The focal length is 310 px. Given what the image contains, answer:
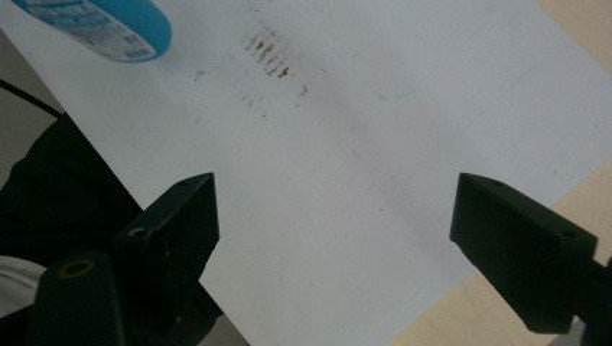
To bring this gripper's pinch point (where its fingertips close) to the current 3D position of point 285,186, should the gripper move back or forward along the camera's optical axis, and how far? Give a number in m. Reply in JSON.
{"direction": "forward", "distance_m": 0.251}

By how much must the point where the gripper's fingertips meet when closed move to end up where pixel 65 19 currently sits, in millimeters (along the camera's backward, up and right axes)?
(-122, 122, -189)

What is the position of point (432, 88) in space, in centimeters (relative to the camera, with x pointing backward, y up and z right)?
(-35.4, 9.5, 14.3)

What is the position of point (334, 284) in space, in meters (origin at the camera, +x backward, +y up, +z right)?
(-0.352, -0.126, 0.032)

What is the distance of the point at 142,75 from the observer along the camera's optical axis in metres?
0.388

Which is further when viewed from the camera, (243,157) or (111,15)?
(243,157)

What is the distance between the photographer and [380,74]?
14.18 inches

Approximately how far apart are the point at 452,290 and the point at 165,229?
352mm

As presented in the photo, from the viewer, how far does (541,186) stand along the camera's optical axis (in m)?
0.337

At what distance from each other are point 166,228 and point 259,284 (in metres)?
0.316

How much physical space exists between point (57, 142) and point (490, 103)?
0.626 m

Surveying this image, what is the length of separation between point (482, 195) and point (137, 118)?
1.319 ft

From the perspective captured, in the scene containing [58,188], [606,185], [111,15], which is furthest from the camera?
[58,188]

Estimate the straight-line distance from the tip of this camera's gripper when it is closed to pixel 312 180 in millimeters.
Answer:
249

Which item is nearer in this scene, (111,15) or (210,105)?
(111,15)

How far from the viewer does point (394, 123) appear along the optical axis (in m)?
0.356

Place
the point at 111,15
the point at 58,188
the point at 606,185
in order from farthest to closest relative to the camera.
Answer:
the point at 58,188
the point at 606,185
the point at 111,15

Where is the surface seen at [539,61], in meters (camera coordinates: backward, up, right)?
(-0.345, 0.124, 0.259)

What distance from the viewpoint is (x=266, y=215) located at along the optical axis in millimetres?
364

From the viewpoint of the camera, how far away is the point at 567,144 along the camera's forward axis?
1.106ft

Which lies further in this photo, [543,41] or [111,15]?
[543,41]

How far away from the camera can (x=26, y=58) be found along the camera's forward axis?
1.331ft

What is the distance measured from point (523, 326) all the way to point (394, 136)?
0.245m

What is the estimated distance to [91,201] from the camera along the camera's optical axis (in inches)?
19.49

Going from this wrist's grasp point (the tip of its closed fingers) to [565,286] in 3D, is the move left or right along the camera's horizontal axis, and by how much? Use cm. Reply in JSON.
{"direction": "right", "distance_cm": 4.3}

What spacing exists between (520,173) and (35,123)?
1448 mm

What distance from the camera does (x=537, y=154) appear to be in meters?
0.339
